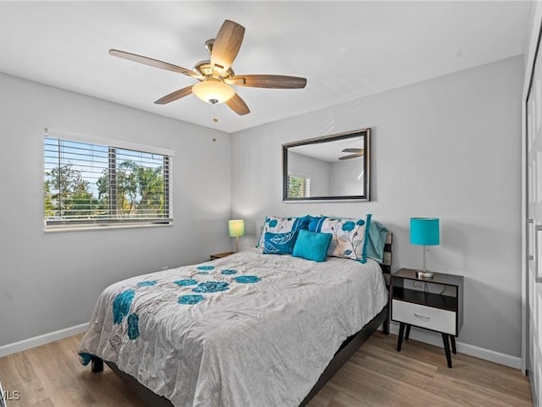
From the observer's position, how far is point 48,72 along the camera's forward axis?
2548mm

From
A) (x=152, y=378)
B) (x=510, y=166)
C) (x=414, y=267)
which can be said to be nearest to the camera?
(x=152, y=378)

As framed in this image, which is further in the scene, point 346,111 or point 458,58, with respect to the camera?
point 346,111

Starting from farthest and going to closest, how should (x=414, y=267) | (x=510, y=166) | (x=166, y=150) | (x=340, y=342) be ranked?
(x=166, y=150), (x=414, y=267), (x=510, y=166), (x=340, y=342)

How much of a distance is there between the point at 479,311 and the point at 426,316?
521 mm

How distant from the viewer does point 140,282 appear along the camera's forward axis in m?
2.24

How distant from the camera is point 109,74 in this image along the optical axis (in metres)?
2.64

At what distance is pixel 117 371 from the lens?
1.96 metres

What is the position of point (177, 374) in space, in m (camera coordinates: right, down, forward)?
(-0.48, 0.87, 1.49)

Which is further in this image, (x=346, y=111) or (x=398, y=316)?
(x=346, y=111)

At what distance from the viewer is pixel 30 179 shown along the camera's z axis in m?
2.69

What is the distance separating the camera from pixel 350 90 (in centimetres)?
313

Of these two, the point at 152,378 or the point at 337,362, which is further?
the point at 337,362

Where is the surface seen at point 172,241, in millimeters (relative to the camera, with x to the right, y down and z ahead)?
(-1304, 496, 3851)

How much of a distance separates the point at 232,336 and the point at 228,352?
7 cm

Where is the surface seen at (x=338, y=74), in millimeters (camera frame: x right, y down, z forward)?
(617, -1187, 2769)

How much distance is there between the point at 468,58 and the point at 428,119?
56 centimetres

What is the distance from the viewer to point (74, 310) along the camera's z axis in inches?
118

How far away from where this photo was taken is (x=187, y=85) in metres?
2.89

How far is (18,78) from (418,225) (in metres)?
3.83

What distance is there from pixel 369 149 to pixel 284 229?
4.27ft

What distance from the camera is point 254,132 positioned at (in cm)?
438

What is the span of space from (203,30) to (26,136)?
6.59 feet
